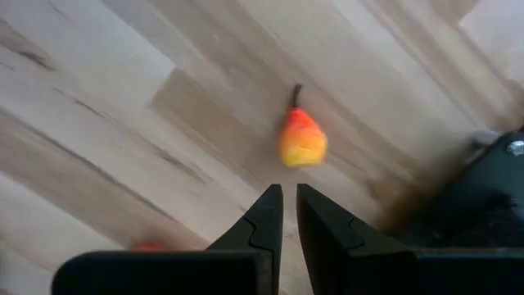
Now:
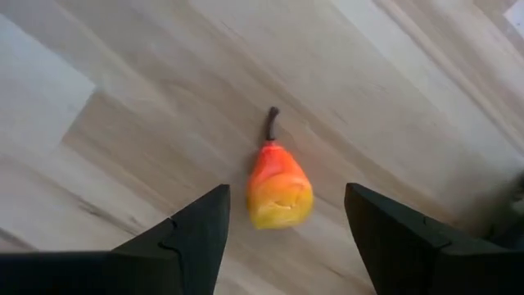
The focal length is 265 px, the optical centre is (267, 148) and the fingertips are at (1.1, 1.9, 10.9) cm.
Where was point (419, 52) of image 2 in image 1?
[401, 48]
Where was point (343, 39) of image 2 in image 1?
[348, 38]
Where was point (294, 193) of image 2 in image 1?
[313, 140]
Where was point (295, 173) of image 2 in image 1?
[314, 127]
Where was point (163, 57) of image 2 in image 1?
[223, 47]
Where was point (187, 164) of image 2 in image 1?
[236, 123]
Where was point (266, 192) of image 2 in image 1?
[294, 139]
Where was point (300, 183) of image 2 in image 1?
[317, 133]
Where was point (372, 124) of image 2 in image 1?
[368, 98]
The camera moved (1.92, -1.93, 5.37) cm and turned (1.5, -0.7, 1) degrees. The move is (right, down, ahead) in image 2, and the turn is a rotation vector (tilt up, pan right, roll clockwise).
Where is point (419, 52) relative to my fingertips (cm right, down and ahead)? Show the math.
Match in image 1: (401, 48)
Lens distortion: small
Corrected for the turn = (401, 48) rotated by (-1.5, 0.7, -1) degrees = (402, 53)
Disparity in x = 402 − 419 = -17 px
Pixels from centre = 402 − 267 = 135 px
Depth = (focal length × move right − pixels from centre × move ahead) ÷ disparity = (265 × 1.92 − 135 × 5.37) ÷ (-17) = (508.8 − 724.95) ÷ (-17) = -216.15 ÷ (-17) = 12.7 cm
Right of the camera ≈ 7.4 cm
Down from the camera ≈ -4.7 cm
Offset = (right, down, depth) − fingertips = (7.4, -4.7, 12.7) − (1.1, 1.9, 10.9) = (6.3, -6.6, 1.8) cm
Between the fingers? no
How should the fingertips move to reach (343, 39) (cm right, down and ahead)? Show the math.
Match in image 1: (348, 38)
Lens distortion: small
Corrected for the turn = (348, 38) rotated by (-1.5, 0.7, -1) degrees = (349, 44)
Disparity in x = 349 − 343 = 6 px, too small to triangulate
Depth ≈ 11.8 cm
Right of the camera = (x − centre x) × depth ÷ focal length = (343 − 267) × 11.8 ÷ 265 = 3.4 cm
Down from the camera = (y − centre y) × depth ÷ focal length = (39 − 148) × 11.8 ÷ 265 = -4.9 cm
Offset = (right, down, depth) − fingertips = (3.4, -4.9, 11.8) − (1.1, 1.9, 10.9) = (2.3, -6.8, 0.9) cm
Between the fingers? no
